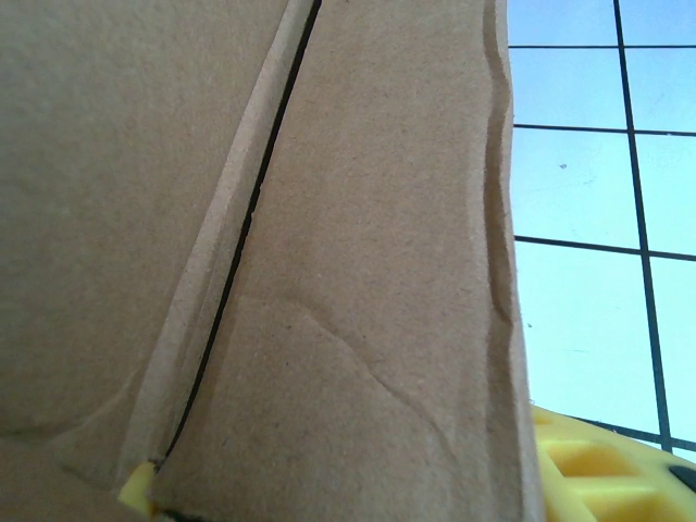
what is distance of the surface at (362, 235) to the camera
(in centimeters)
The camera is 7.0 cm from the surface at (362, 235).

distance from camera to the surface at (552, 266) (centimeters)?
Somewhere near 23.8 cm.

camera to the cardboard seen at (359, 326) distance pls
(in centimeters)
6.2 cm from the camera.

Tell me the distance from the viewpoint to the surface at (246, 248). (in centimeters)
7.3 cm or so.

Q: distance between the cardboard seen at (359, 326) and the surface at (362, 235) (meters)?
Just about 0.016 m.

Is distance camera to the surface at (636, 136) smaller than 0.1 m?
Nope

